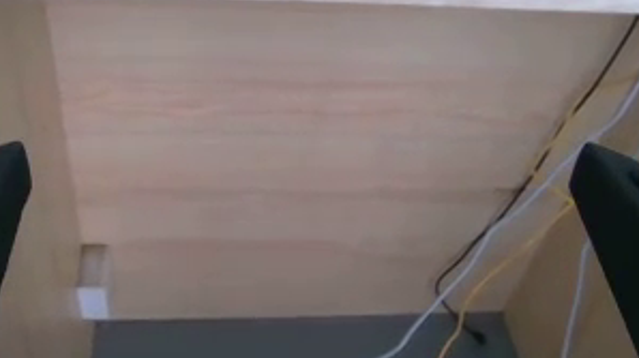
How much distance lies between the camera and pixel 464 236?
110.6cm

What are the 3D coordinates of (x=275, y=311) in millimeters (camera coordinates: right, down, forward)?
(-77, 223, 1173)

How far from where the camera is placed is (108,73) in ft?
2.570

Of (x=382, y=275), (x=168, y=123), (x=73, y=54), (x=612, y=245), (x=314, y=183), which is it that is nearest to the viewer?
(x=612, y=245)

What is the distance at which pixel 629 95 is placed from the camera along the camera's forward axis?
36.56 inches

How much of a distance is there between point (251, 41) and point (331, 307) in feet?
1.814

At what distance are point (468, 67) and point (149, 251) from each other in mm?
509

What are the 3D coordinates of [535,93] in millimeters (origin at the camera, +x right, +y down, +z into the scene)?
(264, -105, 913)

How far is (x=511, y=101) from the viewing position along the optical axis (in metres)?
0.919

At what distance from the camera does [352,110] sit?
2.897 feet

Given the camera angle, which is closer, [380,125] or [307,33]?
[307,33]

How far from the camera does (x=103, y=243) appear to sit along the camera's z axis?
98.3cm

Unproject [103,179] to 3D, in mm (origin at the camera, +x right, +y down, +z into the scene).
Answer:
(-281, 1, 897)

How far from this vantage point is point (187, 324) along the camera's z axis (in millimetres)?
1128

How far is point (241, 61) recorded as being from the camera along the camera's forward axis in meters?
0.803

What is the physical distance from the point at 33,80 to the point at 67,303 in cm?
33.1

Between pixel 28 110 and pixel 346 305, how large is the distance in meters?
0.679

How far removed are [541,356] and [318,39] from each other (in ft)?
2.141

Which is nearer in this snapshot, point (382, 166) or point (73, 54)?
point (73, 54)

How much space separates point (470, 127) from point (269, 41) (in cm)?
30.3

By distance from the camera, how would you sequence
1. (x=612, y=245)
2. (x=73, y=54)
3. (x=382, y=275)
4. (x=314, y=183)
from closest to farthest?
1. (x=612, y=245)
2. (x=73, y=54)
3. (x=314, y=183)
4. (x=382, y=275)

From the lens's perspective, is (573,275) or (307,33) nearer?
(307,33)

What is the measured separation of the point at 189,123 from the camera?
856 millimetres
